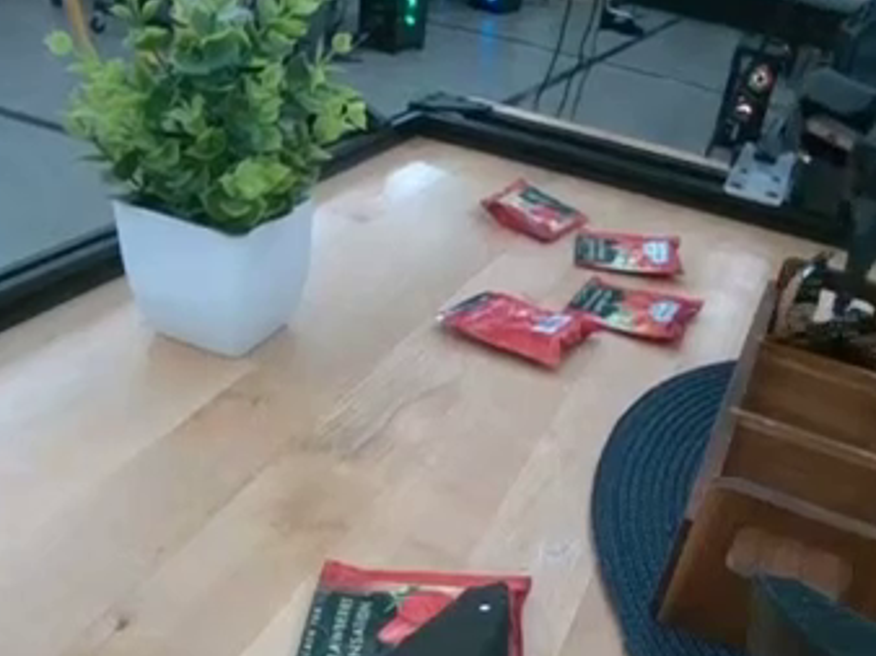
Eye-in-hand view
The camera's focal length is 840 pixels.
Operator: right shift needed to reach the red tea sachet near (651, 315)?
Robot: Yes
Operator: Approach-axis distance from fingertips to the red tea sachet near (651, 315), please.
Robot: Approx. 0.421 m
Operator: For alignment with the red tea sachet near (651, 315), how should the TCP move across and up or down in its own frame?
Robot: 0.054 m to the right and 0.041 m down
